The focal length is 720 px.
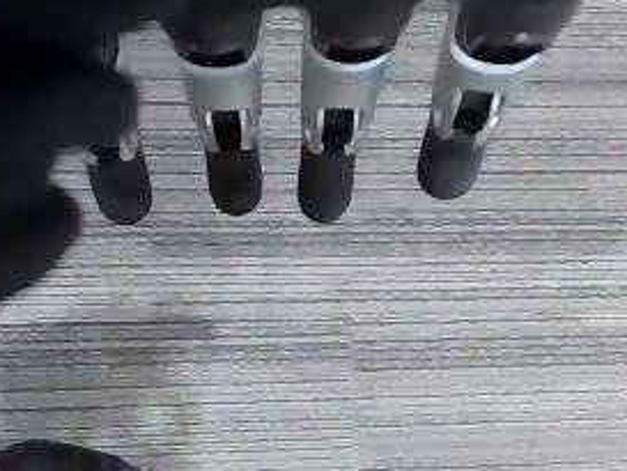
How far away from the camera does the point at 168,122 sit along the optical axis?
578 millimetres

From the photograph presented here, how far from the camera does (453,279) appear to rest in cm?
60.2

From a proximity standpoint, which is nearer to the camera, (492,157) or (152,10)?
(152,10)

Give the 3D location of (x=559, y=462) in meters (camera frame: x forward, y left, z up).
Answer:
(0.582, -0.193, -0.181)

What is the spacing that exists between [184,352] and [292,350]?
0.084 meters

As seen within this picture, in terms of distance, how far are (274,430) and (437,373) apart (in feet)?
0.457

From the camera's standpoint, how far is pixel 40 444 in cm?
49.8

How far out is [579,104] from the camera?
2.172ft

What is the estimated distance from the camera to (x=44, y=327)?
0.515m

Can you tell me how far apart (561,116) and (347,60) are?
0.536 meters

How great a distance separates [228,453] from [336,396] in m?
0.095

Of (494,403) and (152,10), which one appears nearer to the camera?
(152,10)

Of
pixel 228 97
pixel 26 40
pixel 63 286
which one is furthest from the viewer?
pixel 63 286

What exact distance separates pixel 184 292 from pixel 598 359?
0.341m

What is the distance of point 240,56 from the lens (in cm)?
18.1

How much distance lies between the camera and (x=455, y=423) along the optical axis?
0.572 metres

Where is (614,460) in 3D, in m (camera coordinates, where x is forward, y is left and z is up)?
(0.592, -0.238, -0.181)

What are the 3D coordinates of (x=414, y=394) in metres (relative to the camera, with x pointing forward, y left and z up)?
(0.570, -0.079, -0.126)

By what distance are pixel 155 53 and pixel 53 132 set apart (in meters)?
0.547

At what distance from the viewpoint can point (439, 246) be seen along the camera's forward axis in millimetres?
607

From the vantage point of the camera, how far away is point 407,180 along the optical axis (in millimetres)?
615

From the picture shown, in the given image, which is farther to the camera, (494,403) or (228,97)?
(494,403)

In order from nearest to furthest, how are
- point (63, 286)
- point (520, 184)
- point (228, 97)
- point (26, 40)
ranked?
point (26, 40)
point (228, 97)
point (63, 286)
point (520, 184)
